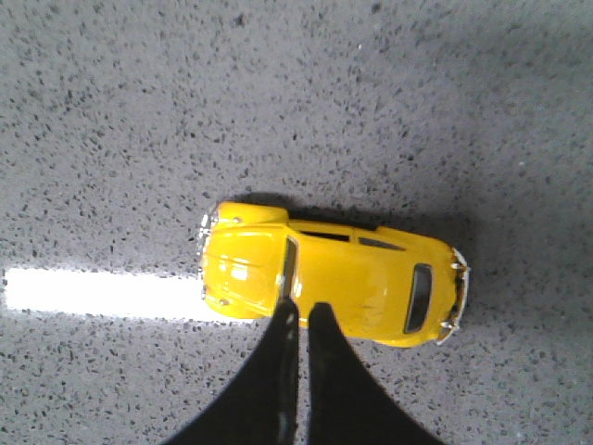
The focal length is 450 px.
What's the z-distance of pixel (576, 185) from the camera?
Its depth is about 20.0 cm.
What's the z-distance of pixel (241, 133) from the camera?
Its depth is about 20.5 cm.
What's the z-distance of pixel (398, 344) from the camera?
Its depth is about 18.1 cm.
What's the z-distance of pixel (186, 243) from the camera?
Its depth is about 20.7 cm.
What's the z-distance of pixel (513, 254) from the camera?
Its depth is about 20.1 cm.
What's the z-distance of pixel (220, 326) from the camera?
Its depth is about 20.8 cm.
